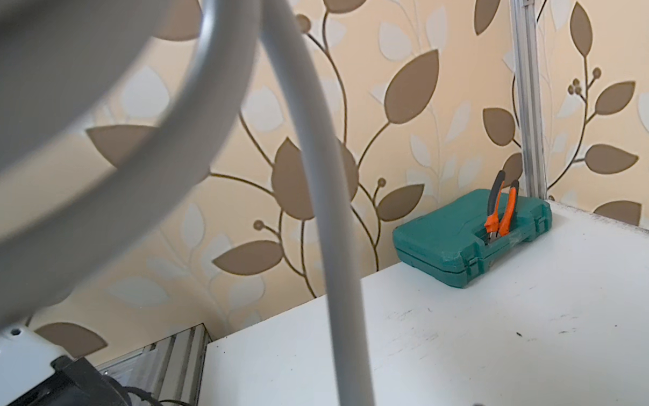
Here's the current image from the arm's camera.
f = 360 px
Does point (x=477, y=263) appear deeper in the image than point (x=577, y=179)? Answer in JSON. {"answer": false}
For this photo, is point (x=557, y=315) or point (x=526, y=190) closer to the camera? Answer in JSON. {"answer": "point (x=557, y=315)"}
does point (x=619, y=54) exceed 14 in in distance from the camera
Answer in JSON. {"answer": true}
I'd like the distance from the camera to point (x=403, y=258). I need it in inches. Answer in JSON. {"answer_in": 25.7}
Find the distance between point (x=361, y=174) and the camera. I need it in inches. Answer in JSON. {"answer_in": 27.4}
Could you tell me how far apart point (x=361, y=174) and point (x=403, y=258) really are? I need it in inches. Answer in JSON. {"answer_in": 6.7}
What's the length of the vector from point (x=477, y=263) to point (x=577, y=179)? I need it in inches. Answer in JSON. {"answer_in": 11.5}
